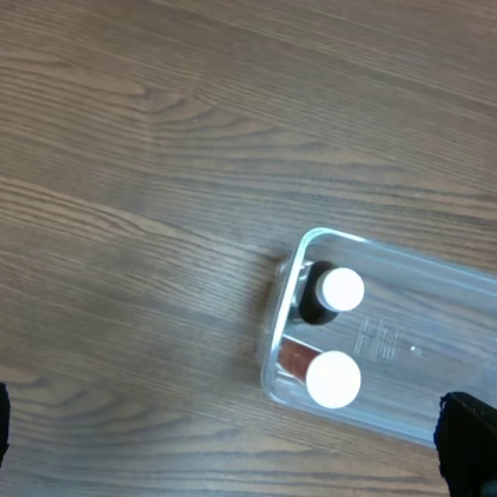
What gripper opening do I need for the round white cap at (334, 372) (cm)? 3.4
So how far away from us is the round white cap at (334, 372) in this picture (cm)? 27.6
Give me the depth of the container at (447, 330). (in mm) 434
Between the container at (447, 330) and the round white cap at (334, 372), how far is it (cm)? 21.8
